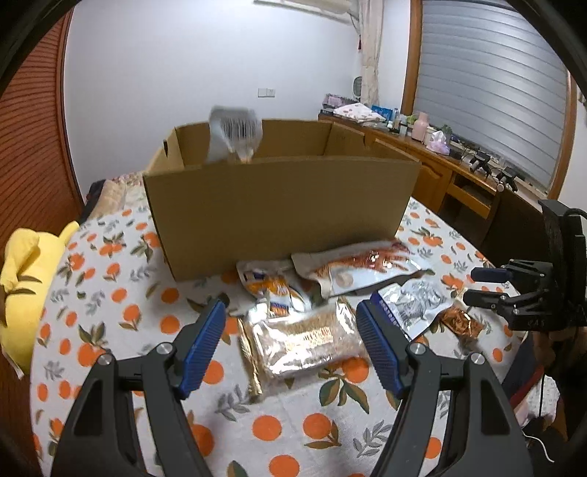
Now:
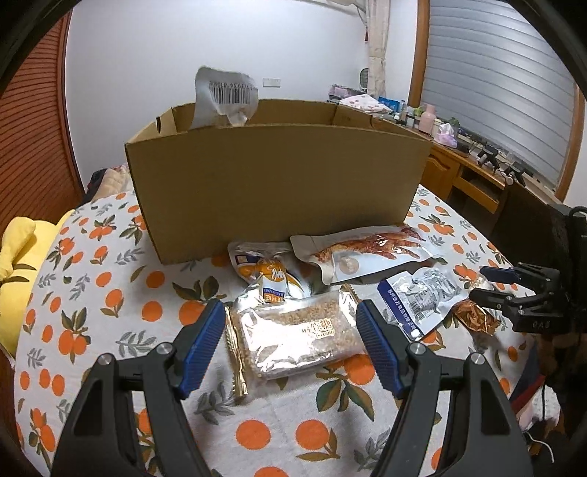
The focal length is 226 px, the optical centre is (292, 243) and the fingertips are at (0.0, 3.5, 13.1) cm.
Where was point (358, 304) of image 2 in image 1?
[354, 313]
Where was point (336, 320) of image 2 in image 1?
[334, 328]
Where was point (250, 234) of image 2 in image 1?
[255, 253]
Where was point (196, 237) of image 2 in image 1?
[207, 258]
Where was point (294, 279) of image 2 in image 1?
[296, 293]
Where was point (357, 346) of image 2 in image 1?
[353, 350]
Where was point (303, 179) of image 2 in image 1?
[303, 205]
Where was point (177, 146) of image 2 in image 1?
[192, 179]
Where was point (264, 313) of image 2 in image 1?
[272, 324]
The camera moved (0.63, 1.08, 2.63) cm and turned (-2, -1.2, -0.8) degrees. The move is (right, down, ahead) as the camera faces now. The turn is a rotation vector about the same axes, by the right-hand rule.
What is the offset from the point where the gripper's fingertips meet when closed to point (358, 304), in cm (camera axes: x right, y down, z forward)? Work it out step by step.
Match in image 1: (354, 313)
Lens distortion: small
Without the rotation = (354, 313) rotated by (2, 1.2, 0.8) degrees = (358, 306)
Parallax in y = 306 − 304 = 2 px, too small to triangulate
Depth by eye ≈ 10.8 cm
Right of the camera ≈ 3.3 cm
Down from the camera ≈ 3.1 cm
Offset = (right, down, depth) − fingertips = (3.3, 3.1, 10.8) − (0.0, 3.5, 13.1) = (3.3, -0.4, -2.3) cm
Would the fingertips close on that exact spot? maybe
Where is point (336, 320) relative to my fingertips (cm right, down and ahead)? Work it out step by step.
Match in image 1: (334, 328)
Lens distortion: small
Without the rotation = (334, 328) rotated by (2, 1.2, 0.8) degrees = (337, 320)
Parallax in x = 337 − 336 = 1 px, too small to triangulate
Depth by eye ≈ 15.1 cm
Right of the camera ≈ 3.1 cm
Down from the camera ≈ 5.4 cm
Offset = (right, down, depth) − fingertips = (3.1, 5.4, 15.1) − (0.0, 3.5, 13.1) = (3.1, 1.9, 2.0) cm
Would the fingertips close on that exact spot? no
